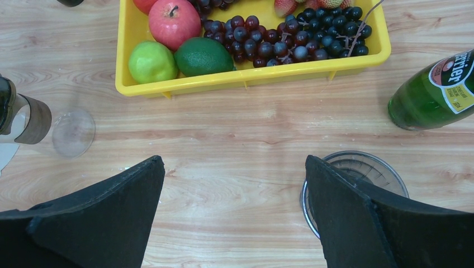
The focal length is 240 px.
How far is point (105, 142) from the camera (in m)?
0.399
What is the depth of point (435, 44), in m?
0.345
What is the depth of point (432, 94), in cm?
24.4
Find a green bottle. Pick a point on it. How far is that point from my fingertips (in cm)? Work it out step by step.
Where the fingertips would meet: at (225, 161), depth ~ 14.9 cm
Green bottle: at (431, 101), depth ~ 24.9 cm
Forward = object depth - fingertip depth = 24.9 - 14.9 = 10.0 cm
Right of the fingertips ~ 21.3 cm
Down from the fingertips ~ -5.0 cm
Straight-line distance = sqrt(forward**2 + right**2 + down**2) = sqrt(10.0**2 + 21.3**2 + (-5.0)**2) = 24.1 cm
